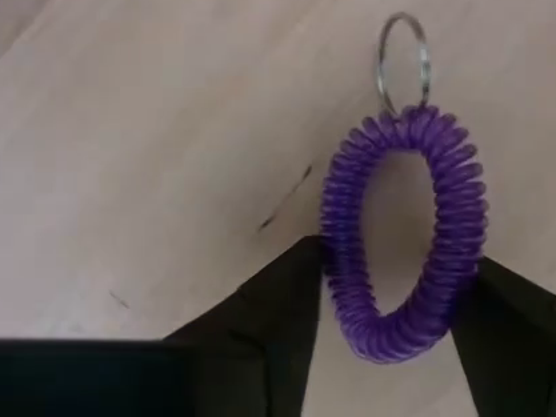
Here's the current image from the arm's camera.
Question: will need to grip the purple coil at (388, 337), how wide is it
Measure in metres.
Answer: 0.032 m

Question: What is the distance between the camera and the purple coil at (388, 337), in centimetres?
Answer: 8.7 cm

